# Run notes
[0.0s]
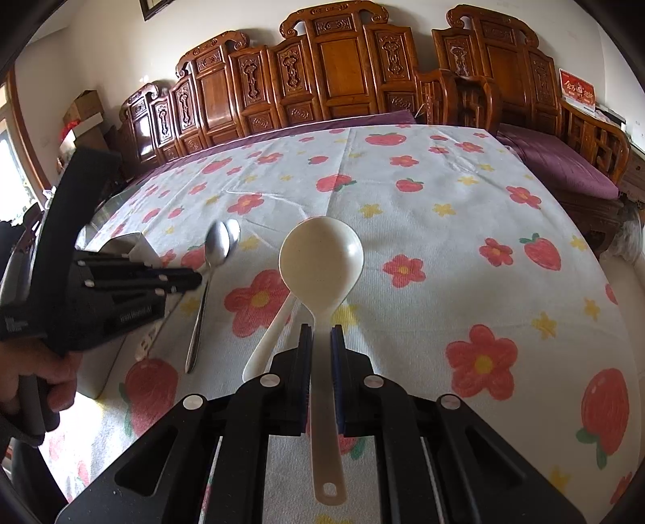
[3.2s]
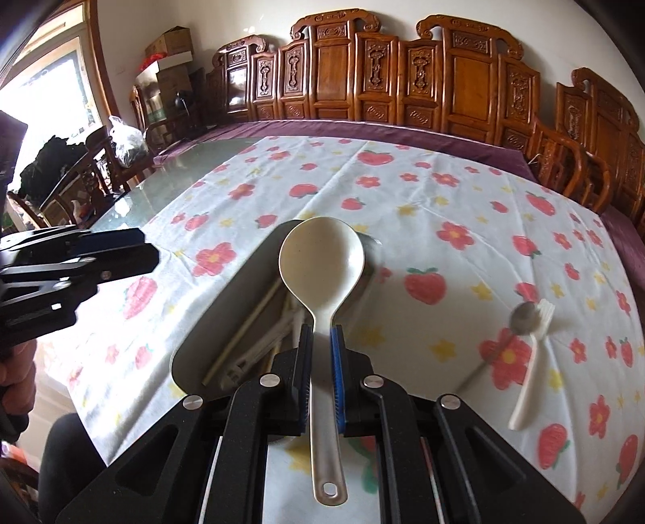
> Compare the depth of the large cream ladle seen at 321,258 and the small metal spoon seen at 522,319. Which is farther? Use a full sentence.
Of the large cream ladle seen at 321,258 and the small metal spoon seen at 522,319, the more remote from the camera is the small metal spoon.
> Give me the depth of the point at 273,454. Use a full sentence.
The depth of the point at 273,454 is 16.3 cm.
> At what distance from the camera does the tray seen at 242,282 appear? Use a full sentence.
In camera coordinates, the tray seen at 242,282 has a depth of 23.8 cm.
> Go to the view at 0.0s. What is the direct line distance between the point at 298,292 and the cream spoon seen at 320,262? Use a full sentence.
The point at 298,292 and the cream spoon seen at 320,262 are 2.3 cm apart.
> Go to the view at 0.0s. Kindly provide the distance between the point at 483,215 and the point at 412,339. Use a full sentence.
distance from the point at 483,215 to the point at 412,339 is roughly 17.0 cm
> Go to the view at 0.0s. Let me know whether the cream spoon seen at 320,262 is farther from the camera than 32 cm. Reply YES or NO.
NO.
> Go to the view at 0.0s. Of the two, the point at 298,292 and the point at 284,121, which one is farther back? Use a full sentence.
Of the point at 298,292 and the point at 284,121, the camera is farther from the point at 284,121.
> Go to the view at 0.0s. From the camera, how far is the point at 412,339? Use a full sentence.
From where the picture was taken, the point at 412,339 is about 15.6 cm away.
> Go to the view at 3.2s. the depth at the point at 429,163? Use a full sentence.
The point at 429,163 has a depth from the camera of 46.0 cm.
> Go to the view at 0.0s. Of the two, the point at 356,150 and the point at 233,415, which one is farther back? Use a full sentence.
When the point at 356,150 and the point at 233,415 are compared by camera distance, the farther is the point at 356,150.
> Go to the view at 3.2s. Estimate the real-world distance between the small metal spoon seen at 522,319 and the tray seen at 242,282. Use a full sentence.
The small metal spoon seen at 522,319 and the tray seen at 242,282 sit about 30.4 cm from each other.
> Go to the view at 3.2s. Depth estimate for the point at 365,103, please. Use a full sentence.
From where the picture was taken, the point at 365,103 is about 102.5 cm away.
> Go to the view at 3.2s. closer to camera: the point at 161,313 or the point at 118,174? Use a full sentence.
Between the point at 161,313 and the point at 118,174, the one that comes first in depth is the point at 161,313.
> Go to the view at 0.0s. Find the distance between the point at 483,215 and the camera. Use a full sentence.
The distance from the camera to the point at 483,215 is 22.2 cm.
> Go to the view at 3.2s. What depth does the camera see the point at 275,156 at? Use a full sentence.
Relative to the camera, the point at 275,156 sits at a depth of 55.4 cm.
